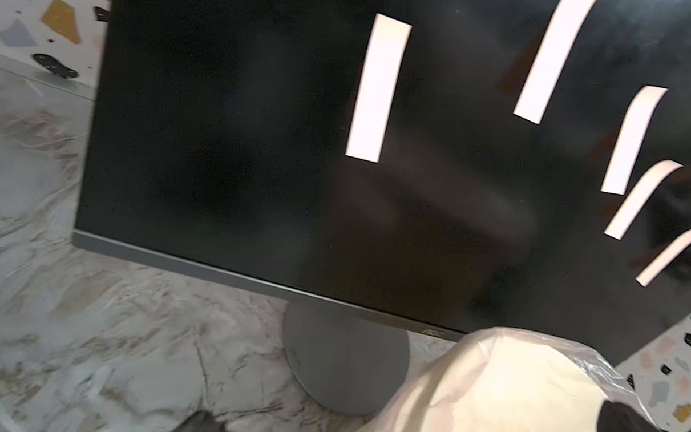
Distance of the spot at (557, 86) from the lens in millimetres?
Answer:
224 millimeters.
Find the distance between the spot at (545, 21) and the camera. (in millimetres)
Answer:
201 millimeters.
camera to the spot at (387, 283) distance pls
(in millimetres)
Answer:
337 millimeters.
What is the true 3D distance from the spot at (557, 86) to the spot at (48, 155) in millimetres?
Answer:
572 millimeters.
